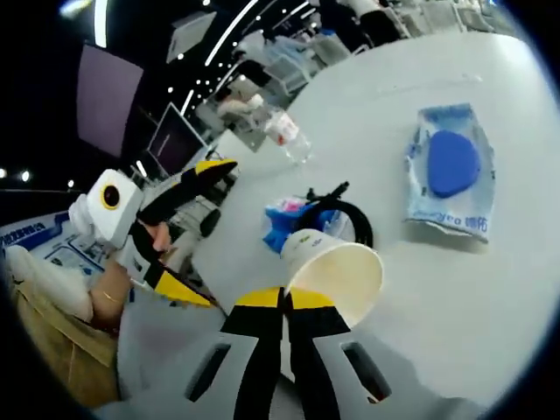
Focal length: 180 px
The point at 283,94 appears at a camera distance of 251.4 cm.
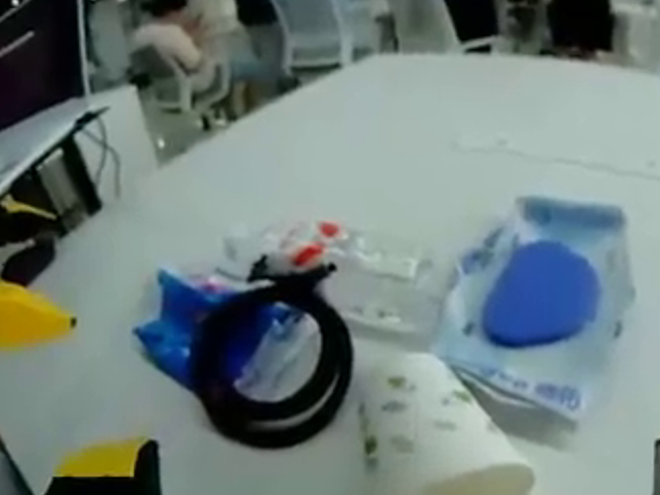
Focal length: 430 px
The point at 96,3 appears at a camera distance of 368.3 cm.
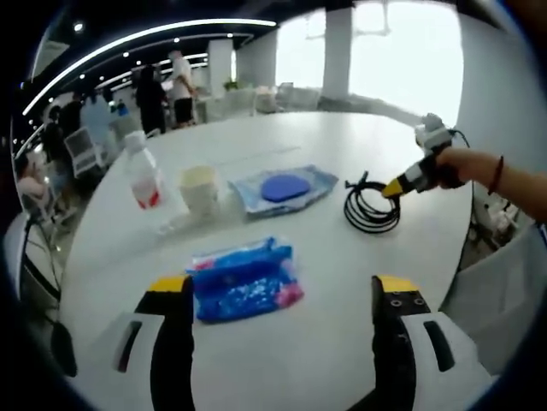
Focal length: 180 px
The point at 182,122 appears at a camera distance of 203.9 cm.
